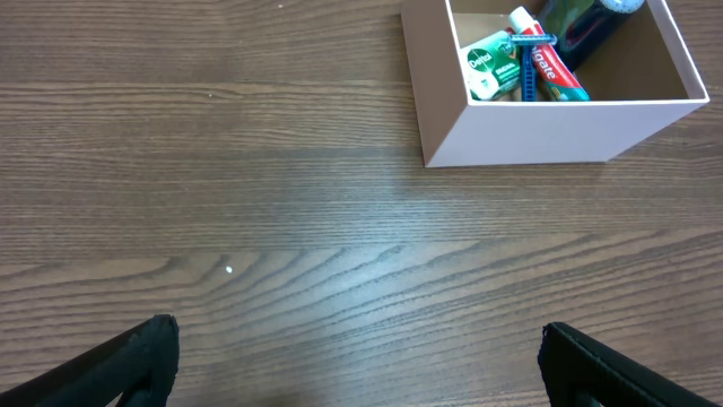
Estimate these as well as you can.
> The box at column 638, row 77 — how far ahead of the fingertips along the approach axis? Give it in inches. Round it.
10 in
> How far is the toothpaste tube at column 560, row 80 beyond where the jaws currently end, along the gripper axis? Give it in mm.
286 mm
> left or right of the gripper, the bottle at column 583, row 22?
Right
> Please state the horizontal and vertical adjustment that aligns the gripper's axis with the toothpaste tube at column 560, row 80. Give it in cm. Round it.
19 cm to the right, 3 cm up
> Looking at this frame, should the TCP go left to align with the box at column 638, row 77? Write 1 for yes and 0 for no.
0
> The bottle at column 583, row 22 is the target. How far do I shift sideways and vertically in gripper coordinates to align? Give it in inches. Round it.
8 in to the right, 3 in up
